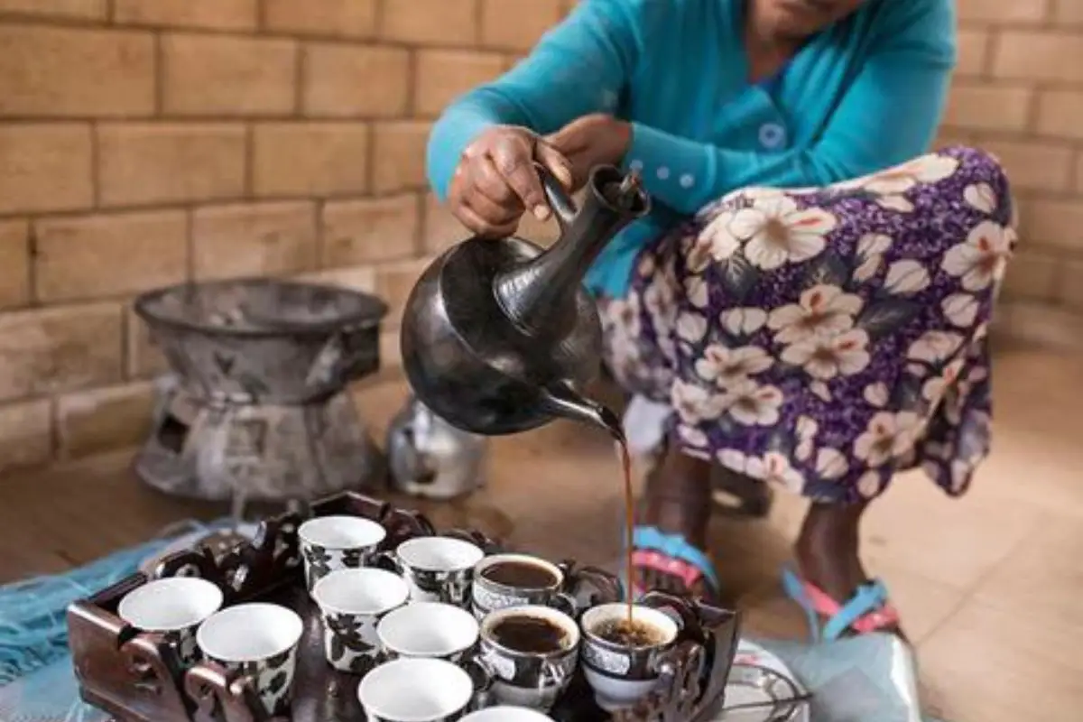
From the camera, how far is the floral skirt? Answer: 5.8 feet
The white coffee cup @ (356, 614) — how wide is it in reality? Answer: 0.2 feet
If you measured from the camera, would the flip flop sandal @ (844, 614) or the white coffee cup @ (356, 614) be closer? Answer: the white coffee cup
